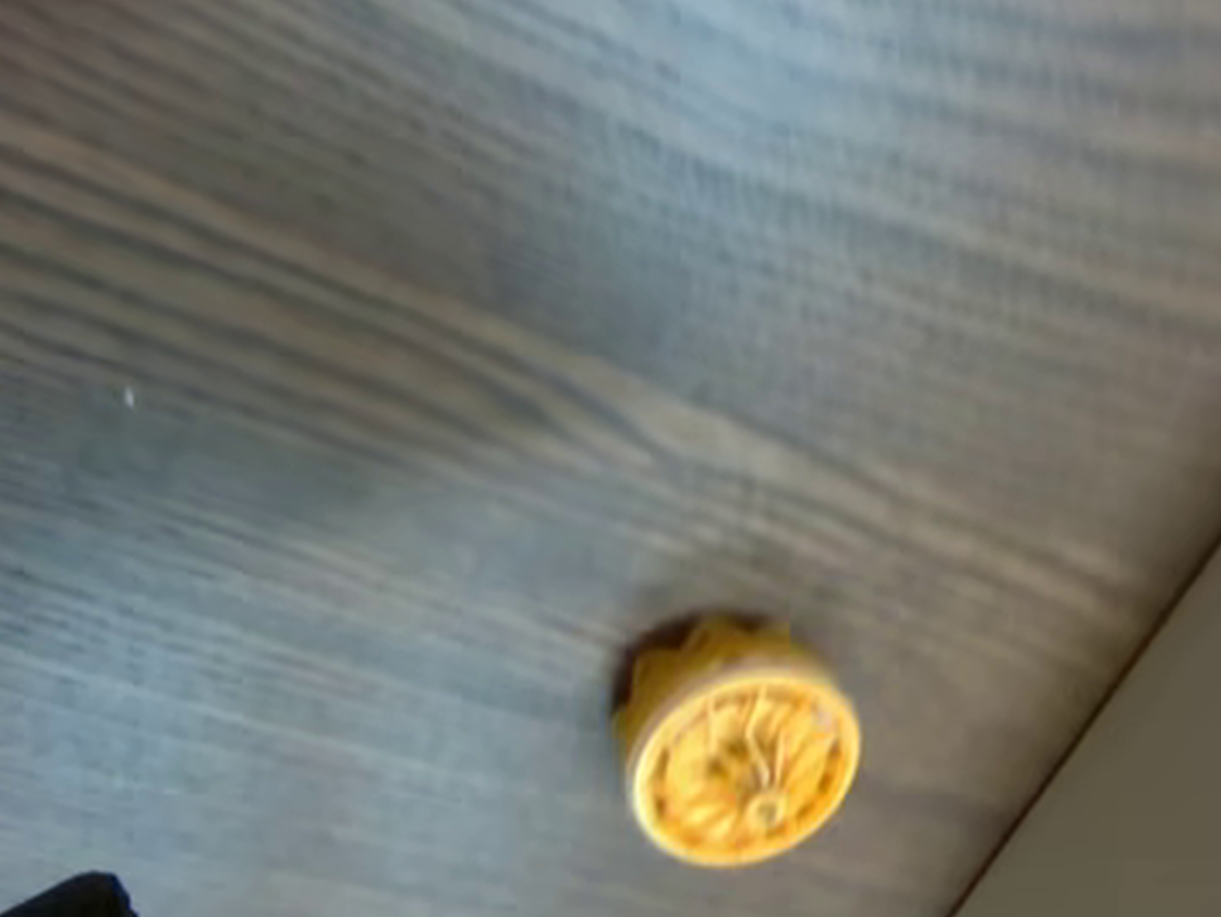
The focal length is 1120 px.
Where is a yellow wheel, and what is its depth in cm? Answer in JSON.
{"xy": [737, 733], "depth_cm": 23.1}
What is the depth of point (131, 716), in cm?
22.2
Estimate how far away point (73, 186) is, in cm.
17.9
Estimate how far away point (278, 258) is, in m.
0.19
